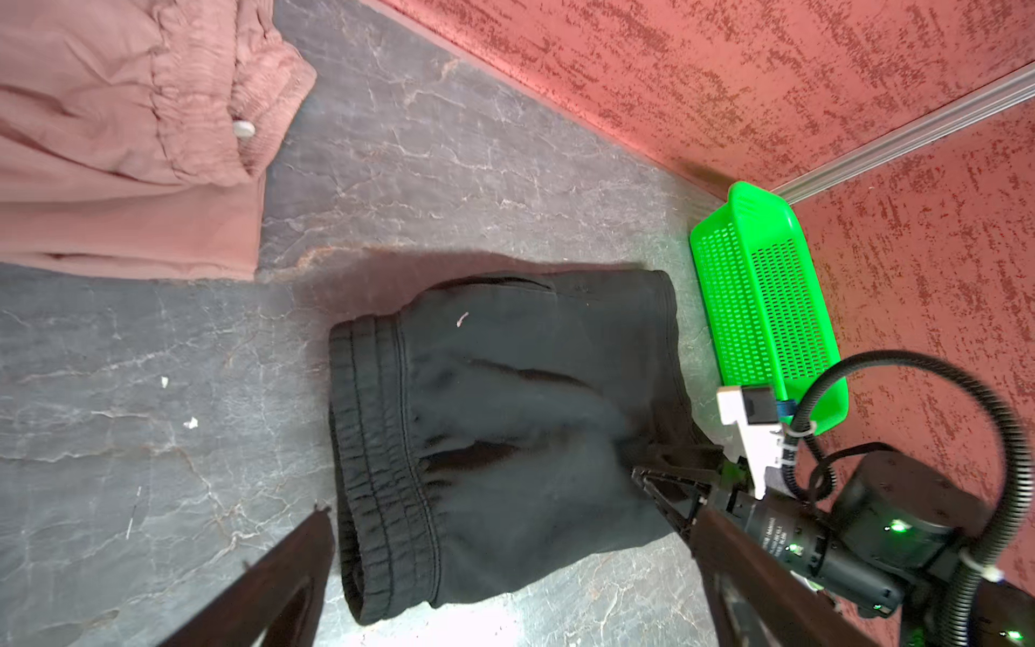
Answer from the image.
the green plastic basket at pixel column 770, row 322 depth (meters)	0.514
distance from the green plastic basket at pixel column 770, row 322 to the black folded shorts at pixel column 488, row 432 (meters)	0.443
